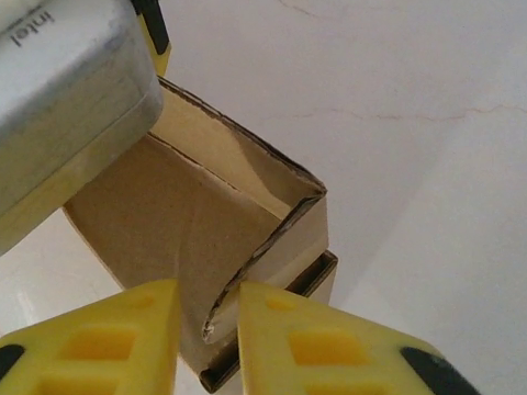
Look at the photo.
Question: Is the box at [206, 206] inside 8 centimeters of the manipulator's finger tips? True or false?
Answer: true

